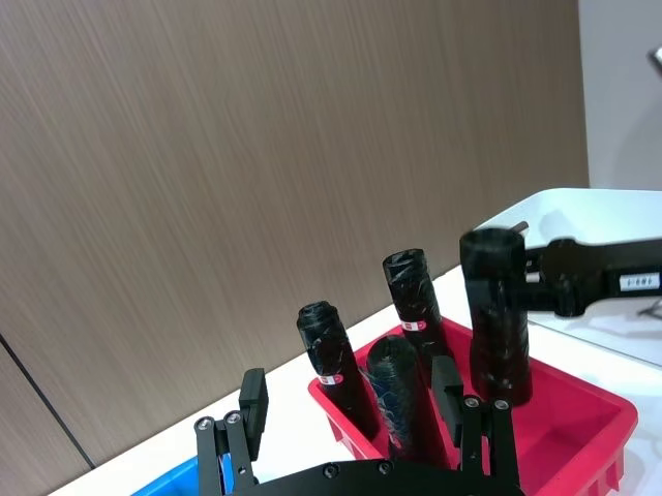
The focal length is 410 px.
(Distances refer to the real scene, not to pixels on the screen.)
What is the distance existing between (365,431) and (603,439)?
21.6 centimetres

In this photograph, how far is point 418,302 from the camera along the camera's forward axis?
1.415ft

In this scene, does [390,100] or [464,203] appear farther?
[464,203]

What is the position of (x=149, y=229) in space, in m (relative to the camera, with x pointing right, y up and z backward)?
(-0.224, 0.015, -0.496)

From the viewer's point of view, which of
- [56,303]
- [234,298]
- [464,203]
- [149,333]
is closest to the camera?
[56,303]

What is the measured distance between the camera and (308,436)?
0.476 metres

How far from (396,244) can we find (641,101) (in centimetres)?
52.5

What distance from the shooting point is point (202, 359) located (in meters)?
0.556

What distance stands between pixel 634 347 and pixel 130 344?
1.905 feet

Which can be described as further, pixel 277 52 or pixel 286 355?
pixel 286 355

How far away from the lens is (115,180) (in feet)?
1.542

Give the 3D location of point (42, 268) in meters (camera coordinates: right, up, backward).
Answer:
(-0.326, -0.029, -0.453)

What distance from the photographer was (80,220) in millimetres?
462

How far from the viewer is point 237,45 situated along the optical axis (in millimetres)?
500

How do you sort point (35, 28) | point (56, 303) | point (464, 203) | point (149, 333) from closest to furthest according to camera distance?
point (35, 28) → point (56, 303) → point (149, 333) → point (464, 203)

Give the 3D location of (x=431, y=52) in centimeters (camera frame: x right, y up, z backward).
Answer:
(15.3, 29.4, -62.5)

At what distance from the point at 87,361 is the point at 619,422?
21.48 inches

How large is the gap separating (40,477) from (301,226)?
1.468ft

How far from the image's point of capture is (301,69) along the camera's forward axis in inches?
21.31

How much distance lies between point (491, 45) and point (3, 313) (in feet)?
2.569

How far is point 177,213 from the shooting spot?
0.507m

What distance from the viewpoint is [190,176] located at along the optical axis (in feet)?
1.660

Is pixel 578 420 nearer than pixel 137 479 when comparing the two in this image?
Yes
